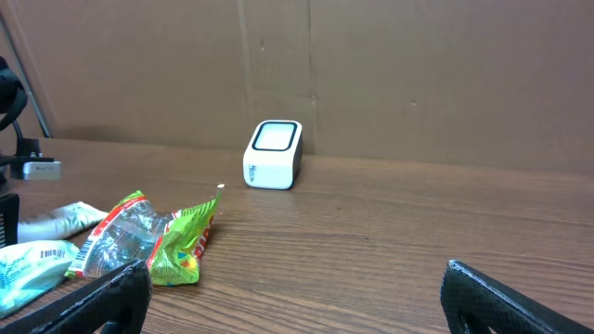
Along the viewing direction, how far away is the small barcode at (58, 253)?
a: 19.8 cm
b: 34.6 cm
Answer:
b
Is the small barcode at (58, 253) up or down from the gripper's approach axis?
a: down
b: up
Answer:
a
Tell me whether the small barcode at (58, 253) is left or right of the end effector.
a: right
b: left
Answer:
b
